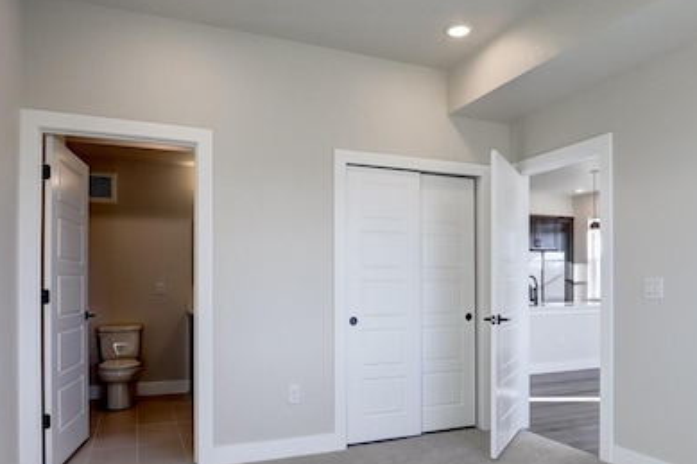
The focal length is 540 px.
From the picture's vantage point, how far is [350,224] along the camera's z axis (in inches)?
151

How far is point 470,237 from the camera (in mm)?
4223

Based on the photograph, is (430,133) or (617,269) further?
(430,133)

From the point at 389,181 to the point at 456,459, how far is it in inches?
77.4

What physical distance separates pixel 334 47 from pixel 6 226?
2262 mm

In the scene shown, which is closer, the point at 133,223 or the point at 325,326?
the point at 325,326

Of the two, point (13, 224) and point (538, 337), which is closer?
point (13, 224)

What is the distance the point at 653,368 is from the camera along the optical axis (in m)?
3.05

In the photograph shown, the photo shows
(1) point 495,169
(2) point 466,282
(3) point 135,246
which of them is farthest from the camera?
(3) point 135,246

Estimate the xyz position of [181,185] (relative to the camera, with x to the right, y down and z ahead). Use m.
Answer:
(-1.75, -0.47, 5.93)

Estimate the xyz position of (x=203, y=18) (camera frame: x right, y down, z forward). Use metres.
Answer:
(-0.87, -1.27, 3.49)

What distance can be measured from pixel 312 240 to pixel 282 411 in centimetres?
114

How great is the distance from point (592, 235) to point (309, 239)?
18.9ft

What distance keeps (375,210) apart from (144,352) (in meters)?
3.21

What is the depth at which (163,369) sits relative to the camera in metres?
5.70

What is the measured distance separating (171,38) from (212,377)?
208 centimetres

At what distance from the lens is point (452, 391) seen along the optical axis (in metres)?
4.06

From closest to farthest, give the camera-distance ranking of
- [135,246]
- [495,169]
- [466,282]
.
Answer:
[495,169] < [466,282] < [135,246]

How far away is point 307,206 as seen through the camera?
12.1 feet

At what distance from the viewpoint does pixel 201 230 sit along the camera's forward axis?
11.2 feet

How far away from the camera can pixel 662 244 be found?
3.07 metres

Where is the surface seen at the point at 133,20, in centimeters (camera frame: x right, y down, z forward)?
(-126, -123, 342)

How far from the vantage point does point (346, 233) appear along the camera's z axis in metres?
3.80
